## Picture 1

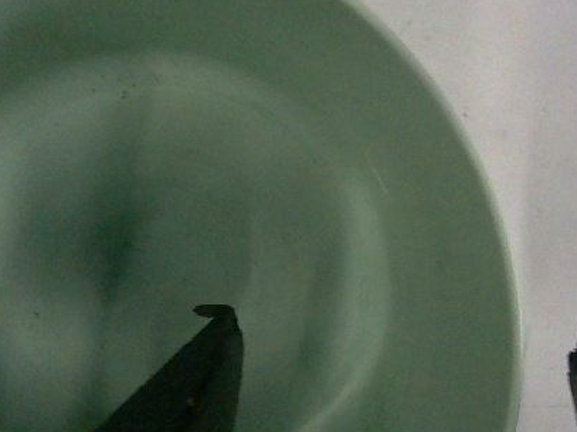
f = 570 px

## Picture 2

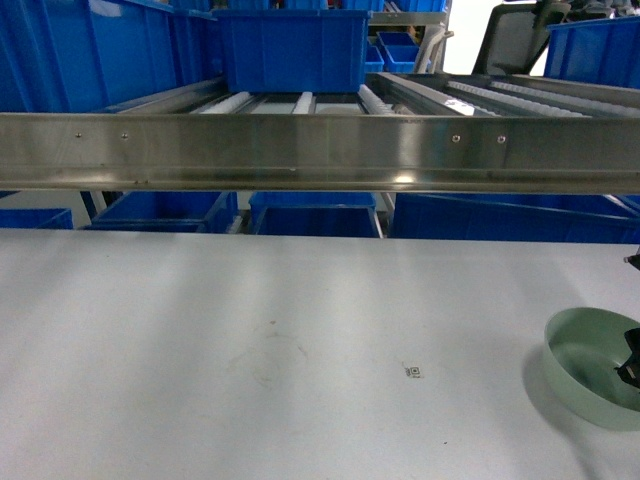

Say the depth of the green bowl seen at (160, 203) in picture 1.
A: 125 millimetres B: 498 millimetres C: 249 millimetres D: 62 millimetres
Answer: A
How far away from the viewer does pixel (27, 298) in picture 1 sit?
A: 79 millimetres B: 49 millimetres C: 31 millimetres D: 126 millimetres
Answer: D
